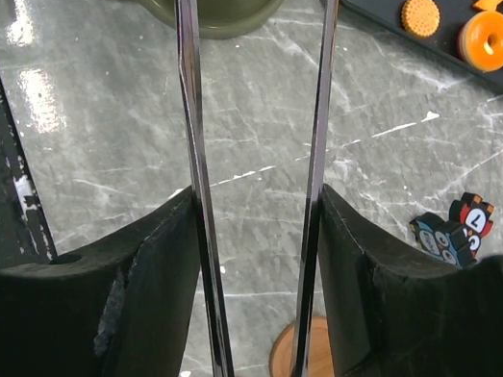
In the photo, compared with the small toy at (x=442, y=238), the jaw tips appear higher.
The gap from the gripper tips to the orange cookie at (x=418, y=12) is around 36.5 centimeters.
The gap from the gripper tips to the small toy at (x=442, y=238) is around 31.8 centimeters.
